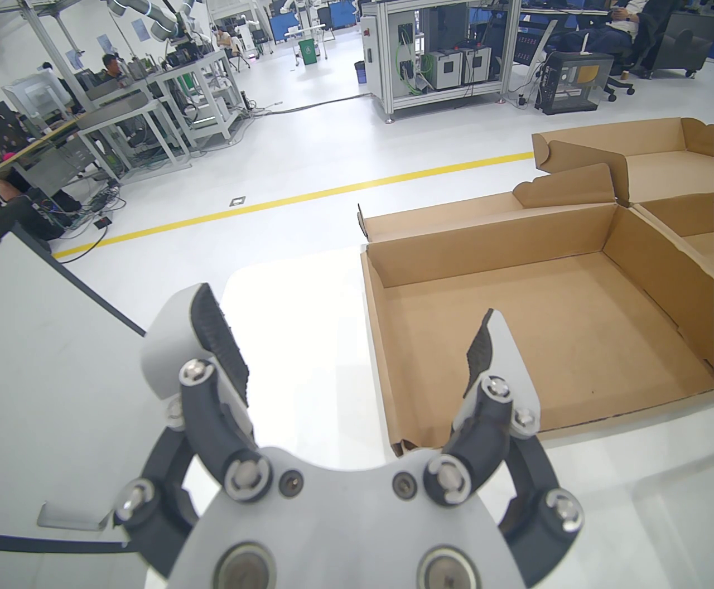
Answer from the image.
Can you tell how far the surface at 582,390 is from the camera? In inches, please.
9.3 inches.
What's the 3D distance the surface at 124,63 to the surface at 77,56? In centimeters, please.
184.4 centimeters.
